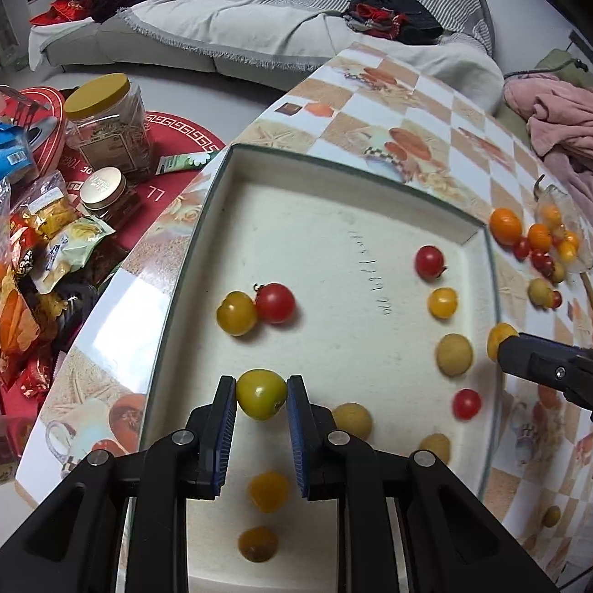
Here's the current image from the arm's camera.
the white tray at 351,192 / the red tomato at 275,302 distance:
10.6 cm
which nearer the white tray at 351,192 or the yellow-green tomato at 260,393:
The yellow-green tomato
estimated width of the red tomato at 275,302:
2.3 cm
